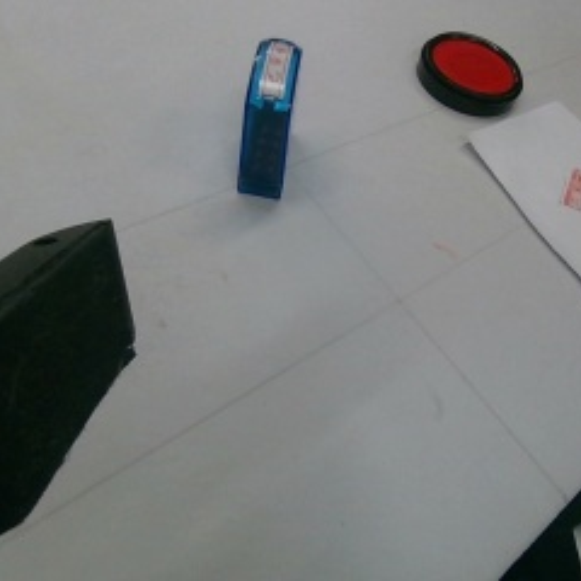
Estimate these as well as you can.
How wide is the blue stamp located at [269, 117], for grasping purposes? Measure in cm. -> Approximately 1.8 cm.
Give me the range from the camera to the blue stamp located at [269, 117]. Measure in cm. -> I'd say 21.7 cm.
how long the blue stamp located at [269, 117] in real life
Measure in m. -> My estimate is 0.068 m.
